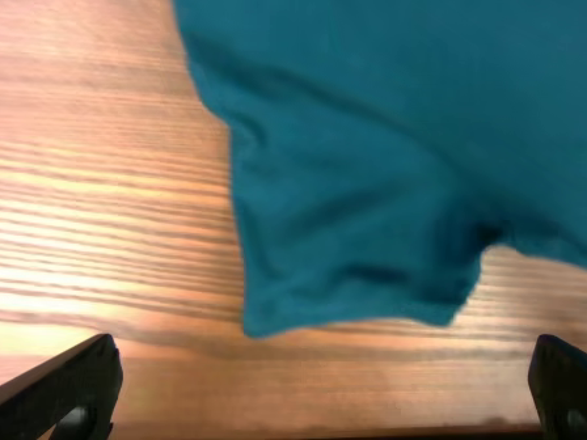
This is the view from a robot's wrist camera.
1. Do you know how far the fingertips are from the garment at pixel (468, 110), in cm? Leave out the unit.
22.4
